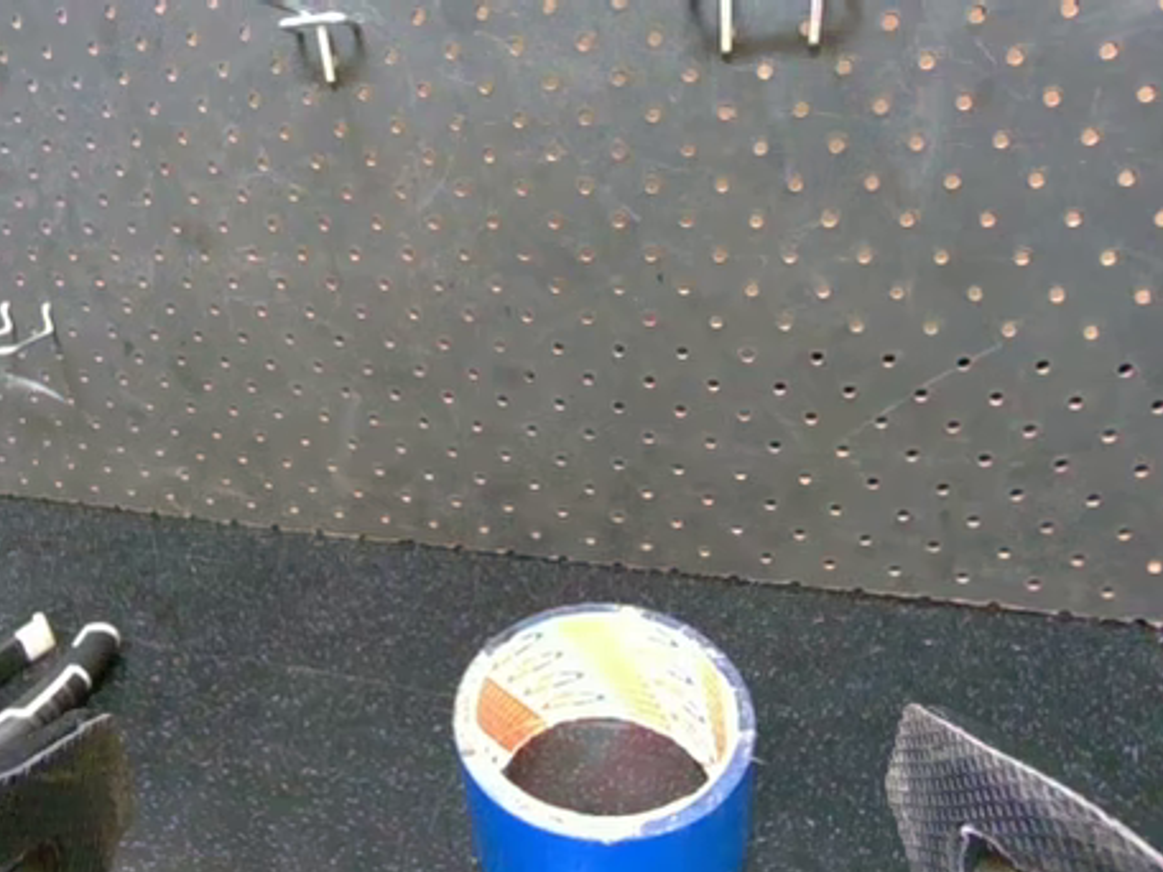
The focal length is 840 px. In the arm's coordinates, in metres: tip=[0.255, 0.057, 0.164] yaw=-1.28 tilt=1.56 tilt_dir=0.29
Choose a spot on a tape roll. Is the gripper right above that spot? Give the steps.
Tape roll: pixel (603, 761)
Spot straight below the gripper: below the image
Gap right in the image ~ 0.019 m
Gap up in the image ~ 0.134 m
Image right, in the arm's axes = (cos(yaw), sin(yaw)) = (cos(-1.28), sin(-1.28)) = (0.287, -0.958)
Image up, in the arm's axes = (-sin(yaw), cos(yaw)) = (0.958, 0.287)
Move = gap right * image right + gap up * image up = 0.019 * (0.287, -0.958) + 0.134 * (0.958, 0.287) = (0.134, 0.020) m
Goal = tip + move = (0.255, 0.057) + (0.134, 0.020) = (0.389, 0.077) m
Distance to move = sqrt(0.134**2 + 0.020**2) = 0.135 m
Lined up (within 0.02 m)? 0.135 >= 0.02, so no
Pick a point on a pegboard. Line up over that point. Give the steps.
Pegboard: pixel (717, 332)
Spot straight below the gripper: below the image
Gap right in the image ~ 0.077 m
Gap up in the image ~ 0.246 m
Image right, in the arm's axes = (cos(yaw), sin(yaw)) = (cos(-1.28), sin(-1.28)) = (0.287, -0.958)
Image up, in the arm's axes = (-sin(yaw), cos(yaw)) = (0.958, 0.287)
Move = gap right * image right + gap up * image up = 0.077 * (0.287, -0.958) + 0.246 * (0.958, 0.287) = (0.258, -0.003) m
Goal = tip + move = (0.255, 0.057) + (0.258, -0.003) = (0.513, 0.054) m
Distance to move = sqrt(0.258**2 + (-0.003)**2) = 0.258 m
Already lined up (within 0.02 m)? 0.258 >= 0.02, so no
